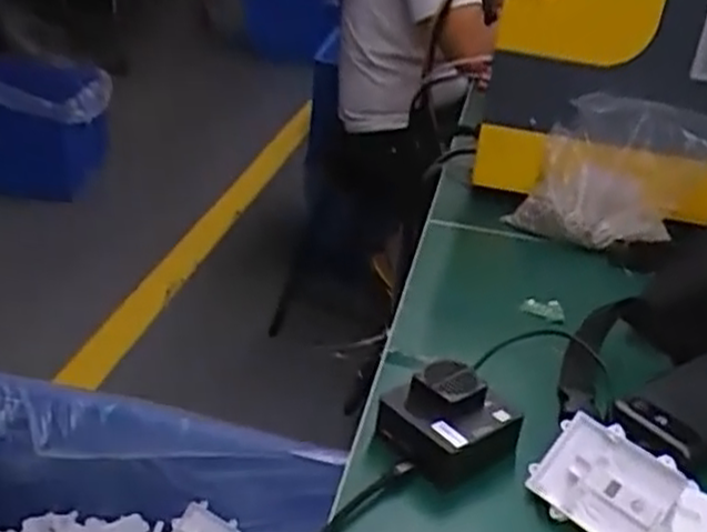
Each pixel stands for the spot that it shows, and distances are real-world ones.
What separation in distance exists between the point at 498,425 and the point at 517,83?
1.409 ft

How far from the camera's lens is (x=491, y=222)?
2.929 ft

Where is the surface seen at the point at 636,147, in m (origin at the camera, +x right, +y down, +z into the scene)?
(0.281, -0.118, 0.816)

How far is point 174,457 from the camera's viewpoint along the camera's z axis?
79.0 cm

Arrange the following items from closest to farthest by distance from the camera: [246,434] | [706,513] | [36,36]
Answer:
[706,513], [246,434], [36,36]

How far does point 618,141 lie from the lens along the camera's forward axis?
2.681 feet

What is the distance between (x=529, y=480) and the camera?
52.6 centimetres

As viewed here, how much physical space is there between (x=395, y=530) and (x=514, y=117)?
1.627ft

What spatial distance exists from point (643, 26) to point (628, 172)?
0.201 m

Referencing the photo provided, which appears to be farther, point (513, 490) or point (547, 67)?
point (547, 67)

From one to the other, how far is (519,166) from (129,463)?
1.661 ft

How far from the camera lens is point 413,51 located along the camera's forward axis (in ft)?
4.442

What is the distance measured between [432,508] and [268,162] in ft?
5.761

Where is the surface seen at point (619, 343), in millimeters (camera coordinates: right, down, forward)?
(241, 70, 735)

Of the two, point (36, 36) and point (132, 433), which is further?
point (36, 36)

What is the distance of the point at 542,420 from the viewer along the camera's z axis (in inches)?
24.64

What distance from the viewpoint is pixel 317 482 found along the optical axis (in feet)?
2.581

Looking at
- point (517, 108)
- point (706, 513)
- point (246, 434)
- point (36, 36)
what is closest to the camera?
point (706, 513)

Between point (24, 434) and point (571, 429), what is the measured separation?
1.780 ft

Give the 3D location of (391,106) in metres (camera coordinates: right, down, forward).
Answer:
(0.068, -0.288, 1.492)

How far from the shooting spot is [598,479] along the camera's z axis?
50.5 centimetres

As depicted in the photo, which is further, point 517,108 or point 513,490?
point 517,108

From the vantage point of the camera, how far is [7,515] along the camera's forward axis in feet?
2.807
